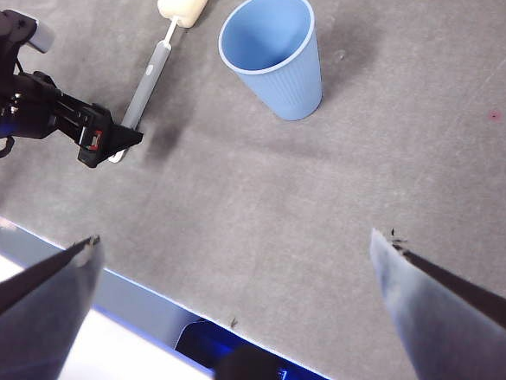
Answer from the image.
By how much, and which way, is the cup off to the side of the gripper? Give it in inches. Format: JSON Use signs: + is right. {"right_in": 1.1}
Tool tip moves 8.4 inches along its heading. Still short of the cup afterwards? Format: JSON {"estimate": true}
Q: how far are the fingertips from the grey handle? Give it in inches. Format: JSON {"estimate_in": 15.6}
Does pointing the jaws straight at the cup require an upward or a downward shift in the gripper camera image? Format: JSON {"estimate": "up"}
